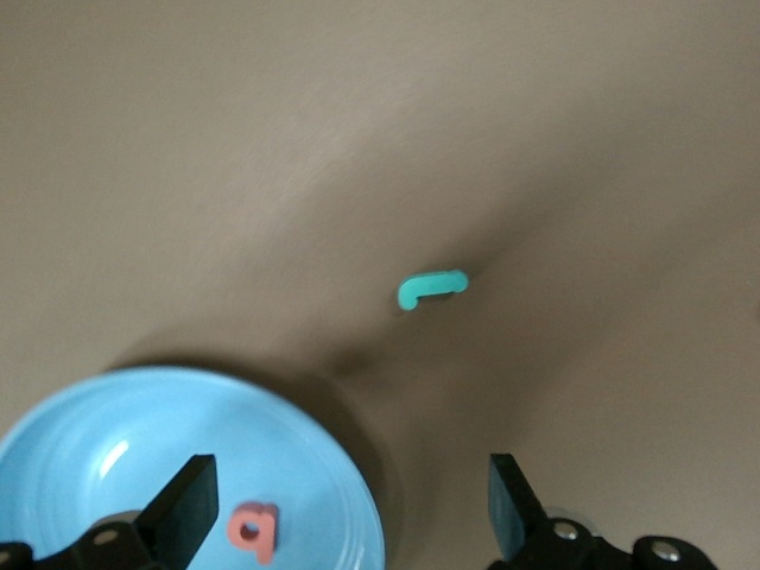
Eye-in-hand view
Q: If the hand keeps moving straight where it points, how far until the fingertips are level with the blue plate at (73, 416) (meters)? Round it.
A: about 0.05 m
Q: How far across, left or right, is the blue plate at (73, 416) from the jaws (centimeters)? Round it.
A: 14 cm left
